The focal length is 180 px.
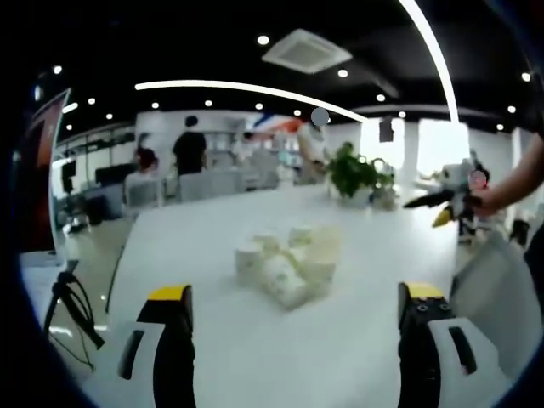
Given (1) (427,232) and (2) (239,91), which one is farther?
(2) (239,91)

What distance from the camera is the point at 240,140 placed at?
14.818 feet

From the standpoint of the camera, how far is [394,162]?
4740mm

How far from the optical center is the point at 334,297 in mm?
305

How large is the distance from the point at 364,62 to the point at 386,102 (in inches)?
76.34

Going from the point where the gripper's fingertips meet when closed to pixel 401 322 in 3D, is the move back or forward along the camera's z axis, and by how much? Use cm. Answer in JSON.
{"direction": "back", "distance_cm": 5.1}

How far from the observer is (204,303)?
269mm

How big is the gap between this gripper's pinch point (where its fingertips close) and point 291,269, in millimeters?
195

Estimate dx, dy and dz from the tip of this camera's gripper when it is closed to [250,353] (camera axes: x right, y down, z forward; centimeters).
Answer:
(-5.2, 14.7, 6.1)

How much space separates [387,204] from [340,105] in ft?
16.628

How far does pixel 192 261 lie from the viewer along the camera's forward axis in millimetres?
397

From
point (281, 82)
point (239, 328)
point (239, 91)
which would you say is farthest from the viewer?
point (239, 91)

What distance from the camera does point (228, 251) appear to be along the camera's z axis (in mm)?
462

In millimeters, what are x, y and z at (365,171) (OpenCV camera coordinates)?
(379, -187, 840)

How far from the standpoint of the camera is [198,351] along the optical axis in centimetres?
17.0

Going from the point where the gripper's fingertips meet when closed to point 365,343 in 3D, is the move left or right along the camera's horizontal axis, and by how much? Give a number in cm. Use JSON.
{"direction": "right", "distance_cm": 11.2}

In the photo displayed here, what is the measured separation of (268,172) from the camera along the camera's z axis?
261.5 centimetres

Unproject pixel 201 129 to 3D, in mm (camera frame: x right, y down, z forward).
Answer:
(-2364, -2105, 4083)

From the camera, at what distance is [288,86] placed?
3758 mm

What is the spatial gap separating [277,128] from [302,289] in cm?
572.9

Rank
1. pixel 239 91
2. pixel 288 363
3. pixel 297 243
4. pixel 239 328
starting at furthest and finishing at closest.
1. pixel 239 91
2. pixel 297 243
3. pixel 239 328
4. pixel 288 363

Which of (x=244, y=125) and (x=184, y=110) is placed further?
(x=244, y=125)

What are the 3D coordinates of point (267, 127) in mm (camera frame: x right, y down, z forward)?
(-696, -2516, 5175)

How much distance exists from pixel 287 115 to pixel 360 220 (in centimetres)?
568.9

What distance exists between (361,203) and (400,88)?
13.642ft

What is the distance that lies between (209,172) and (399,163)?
531.5cm

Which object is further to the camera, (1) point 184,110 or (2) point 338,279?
(1) point 184,110
